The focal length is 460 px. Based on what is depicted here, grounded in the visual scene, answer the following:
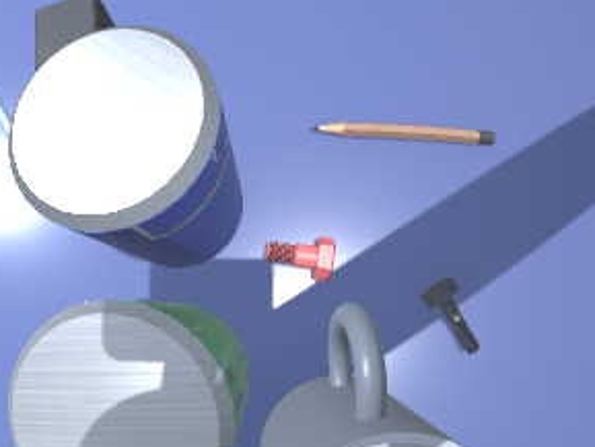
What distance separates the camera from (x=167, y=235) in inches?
5.73

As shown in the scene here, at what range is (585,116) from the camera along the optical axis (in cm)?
26.7

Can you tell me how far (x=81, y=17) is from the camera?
0.200 meters

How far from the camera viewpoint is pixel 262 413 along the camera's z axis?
22.2 centimetres

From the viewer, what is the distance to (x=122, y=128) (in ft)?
0.390

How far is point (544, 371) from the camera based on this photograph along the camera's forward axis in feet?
0.771

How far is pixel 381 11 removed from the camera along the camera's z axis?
26.9 cm

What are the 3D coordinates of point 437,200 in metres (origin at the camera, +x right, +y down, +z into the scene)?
(0.077, -0.014, 0.248)

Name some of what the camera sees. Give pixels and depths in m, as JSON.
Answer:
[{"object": "pencil", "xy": [408, 132], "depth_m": 0.246}, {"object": "can", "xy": [124, 404], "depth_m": 0.117}, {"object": "bolt", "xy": [305, 256], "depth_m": 0.223}]

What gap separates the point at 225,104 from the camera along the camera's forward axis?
251 mm

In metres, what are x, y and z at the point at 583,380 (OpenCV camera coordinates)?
(0.178, 0.087, 0.236)
